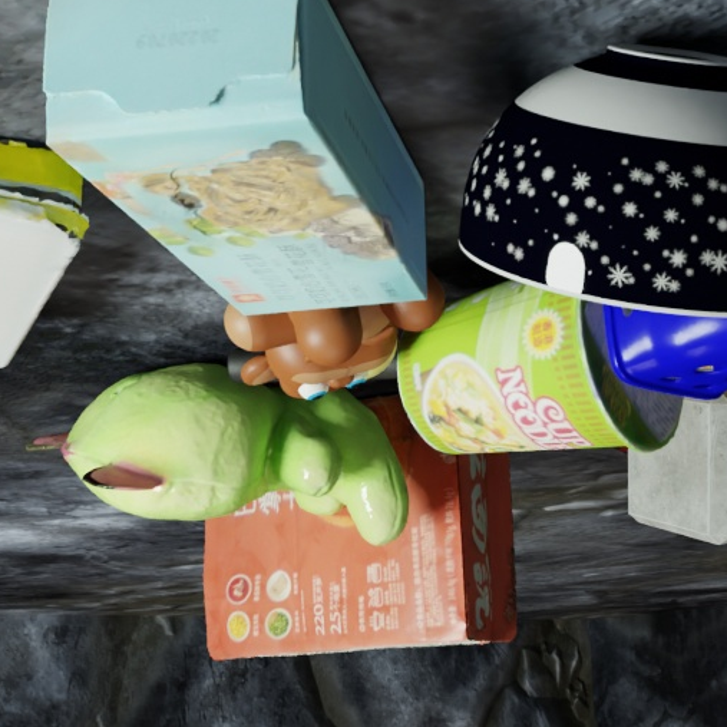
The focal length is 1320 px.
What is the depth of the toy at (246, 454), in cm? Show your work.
Edge pixels: (61, 447), (408, 488)
Actual size ≈ 20.6 cm
Apparent size = √((408 − 61)² + (488 − 447)²) = 349 px
Distance = focal length × actual size / apparent size = 1320 × 20.6 / 349 = 77.9 cm
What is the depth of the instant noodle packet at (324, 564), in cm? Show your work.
Edge pixels: (203, 528), (513, 528)
Actual size ≈ 20.8 cm
Apparent size = 513 − 203 = 310 px
Distance = focal length × actual size / apparent size = 1320 × 20.8 / 310 = 88.6 cm
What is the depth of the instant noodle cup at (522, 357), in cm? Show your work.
Edge pixels: (403, 407), (682, 401)
Actual size ≈ 12.8 cm
Apparent size = √((682 − 403)² + (407 − 401)²) = 279 px
Distance = focal length × actual size / apparent size = 1320 × 12.8 / 279 = 60.6 cm
